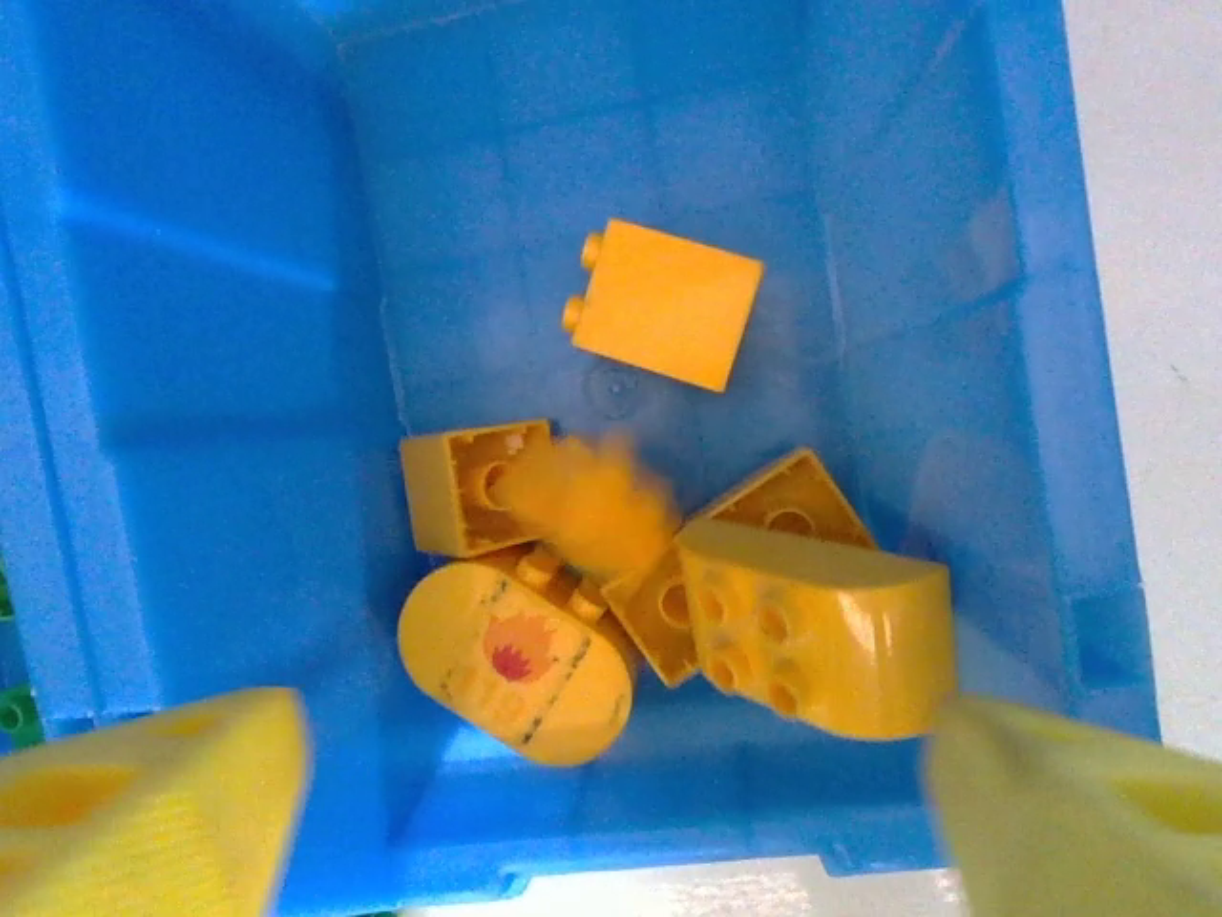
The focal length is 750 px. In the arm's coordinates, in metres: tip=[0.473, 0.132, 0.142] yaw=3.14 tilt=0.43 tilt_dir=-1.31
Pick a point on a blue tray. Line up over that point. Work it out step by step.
Blue tray: pixel (172, 287)
Going straight down, the gripper lands at: (660, 574)
Offset right in the image ≈ -0.085 m
Offset up in the image ≈ 0.062 m
Image right, in the arm's axes = (cos(yaw), sin(yaw)) = (cos(3.14), sin(3.14)) = (-1.000, 0.002)
Image up, in the arm's axes = (-sin(yaw), cos(yaw)) = (-0.002, -1.000)
Move = offset right × image right + offset up × image up = -0.085 × (-1.000, 0.002) + 0.062 × (-0.002, -1.000) = (0.085, -0.062) m
New position = tip + move = (0.473, 0.132) + (0.085, -0.062) = (0.558, 0.070) m
Distance to move = √(0.085² + (-0.062)²) = 0.105 m
Lined up before the move (within 0.02 m)? 0.105 ≥ 0.02, so no
